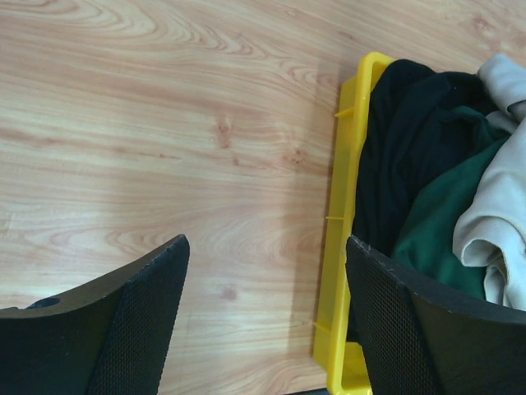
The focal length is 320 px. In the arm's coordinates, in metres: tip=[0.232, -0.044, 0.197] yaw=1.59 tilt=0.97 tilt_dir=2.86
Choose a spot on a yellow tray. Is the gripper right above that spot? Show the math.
Yellow tray: at (340, 357)
Where the gripper would land: (191, 227)
Offset right in the image ≈ 0.142 m
Offset up in the image ≈ -0.131 m
Image right, in the arm's axes = (cos(yaw), sin(yaw)) = (cos(1.59), sin(1.59)) = (-0.019, 1.000)
Image up, in the arm's axes = (-sin(yaw), cos(yaw)) = (-1.000, -0.019)
Move = offset right · image right + offset up · image up = 0.142 · (-0.019, 1.000) + (-0.131) · (-1.000, -0.019) = (0.128, 0.144) m
Target = tip + move = (0.232, -0.044) + (0.128, 0.144) = (0.360, 0.100) m
Length of the move = √(0.128² + 0.144²) = 0.193 m
Lined up (within 0.02 m)? 0.193 ≥ 0.02, so no
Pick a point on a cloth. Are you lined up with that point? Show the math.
Cloth: at (490, 230)
Where the gripper would land: (191, 227)
Offset right in the image ≈ 0.174 m
Offset up in the image ≈ 0.004 m
Image right, in the arm's axes = (cos(yaw), sin(yaw)) = (cos(1.59), sin(1.59)) = (-0.019, 1.000)
Image up, in the arm's axes = (-sin(yaw), cos(yaw)) = (-1.000, -0.019)
Move = offset right · image right + offset up · image up = 0.174 · (-0.019, 1.000) + 0.004 · (-1.000, -0.019) = (-0.007, 0.174) m
Target = tip + move = (0.232, -0.044) + (-0.007, 0.174) = (0.225, 0.130) m
Length of the move = √((-0.007)² + 0.174²) = 0.174 m
Lined up (within 0.02 m)? 0.174 ≥ 0.02, so no
